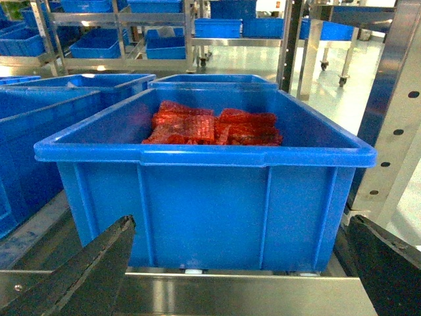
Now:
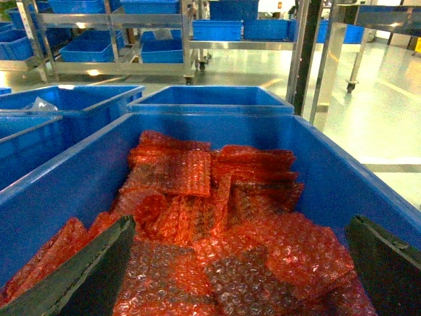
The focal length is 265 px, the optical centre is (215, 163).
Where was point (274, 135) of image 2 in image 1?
[263, 106]
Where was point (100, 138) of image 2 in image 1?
[136, 99]
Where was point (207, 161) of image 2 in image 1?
[211, 120]
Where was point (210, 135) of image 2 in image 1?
[213, 105]
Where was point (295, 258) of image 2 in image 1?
hidden
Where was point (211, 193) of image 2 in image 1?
[215, 140]
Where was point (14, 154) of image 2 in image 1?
[73, 112]
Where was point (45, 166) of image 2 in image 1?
[110, 107]
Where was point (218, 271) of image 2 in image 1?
hidden
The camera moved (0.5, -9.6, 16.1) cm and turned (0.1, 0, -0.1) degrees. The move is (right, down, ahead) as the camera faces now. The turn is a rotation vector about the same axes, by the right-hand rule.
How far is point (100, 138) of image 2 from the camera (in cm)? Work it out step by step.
Same point in image 1: (136, 99)
Lens distortion: small
Corrected for the turn = (136, 99) rotated by (-0.1, 0, 0.1) degrees = (136, 99)
Parallax in y = 99 − 138 = -39 px
Pixels from centre = 99 − 163 = -64 px
Depth = (focal length × move down − pixels from centre × move ahead) / parallax = (265 × (-9.6) − (-64) × 16.1) / (-39) = (-2544 − (-1030.4)) / (-39) = -1513.6 / (-39) = 38.8 cm
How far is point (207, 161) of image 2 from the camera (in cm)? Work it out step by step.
Same point in image 1: (211, 120)
Lens distortion: small
Corrected for the turn = (211, 120) rotated by (-0.1, 0, 0.1) degrees = (211, 120)
Parallax in y = 120 − 161 = -41 px
Pixels from centre = 120 − 163 = -43 px
Depth = (focal length × move down − pixels from centre × move ahead) / parallax = (265 × (-9.6) − (-43) × 16.1) / (-41) = (-2544 − (-692.3)) / (-41) = -1851.7 / (-41) = 45.2 cm
